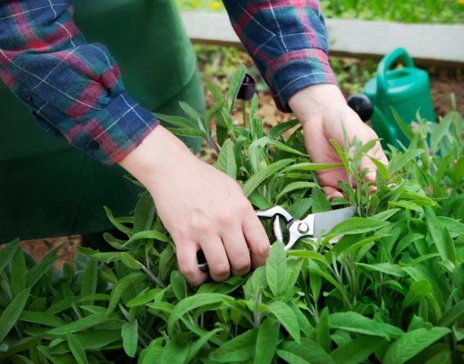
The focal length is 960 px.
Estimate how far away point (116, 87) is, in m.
1.086
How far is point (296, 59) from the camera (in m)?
1.246
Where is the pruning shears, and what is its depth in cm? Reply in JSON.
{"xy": [298, 227], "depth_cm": 107.3}
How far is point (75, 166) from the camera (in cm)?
142.0
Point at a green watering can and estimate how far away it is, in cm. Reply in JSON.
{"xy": [394, 98], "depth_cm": 194.8}
